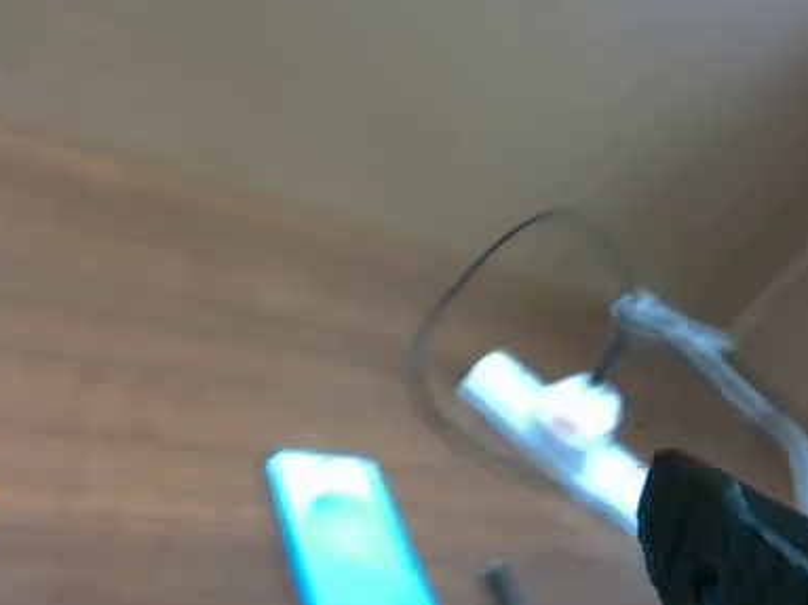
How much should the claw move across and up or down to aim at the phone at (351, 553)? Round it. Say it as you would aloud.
Right by two centimetres and down by twenty-two centimetres
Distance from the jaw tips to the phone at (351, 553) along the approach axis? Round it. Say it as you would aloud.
Seventeen centimetres
